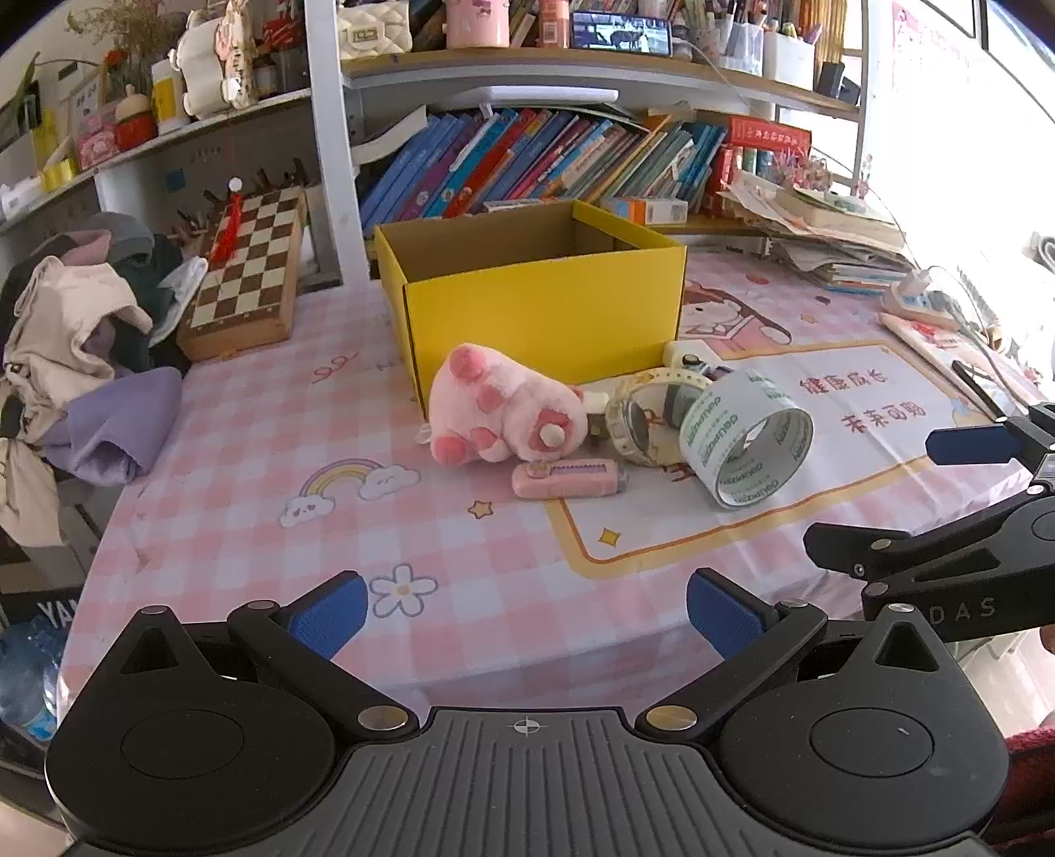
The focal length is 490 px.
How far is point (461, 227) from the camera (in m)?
0.49
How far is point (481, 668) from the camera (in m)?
0.23
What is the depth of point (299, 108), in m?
0.67
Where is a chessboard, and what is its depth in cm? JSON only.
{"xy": [239, 308], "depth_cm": 48.5}
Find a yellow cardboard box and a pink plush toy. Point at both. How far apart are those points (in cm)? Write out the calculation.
Yellow cardboard box: pixel (573, 290), depth ≈ 36.0 cm
Pink plush toy: pixel (492, 406), depth ≈ 30.5 cm
Offset in the image plane ≈ 11.1 cm
Depth offset = 36.0 - 30.5 = 5.5 cm
Straight-line distance = √(offset in the image plane² + depth offset²) = √(11.1² + 5.5²) = 12.4 cm
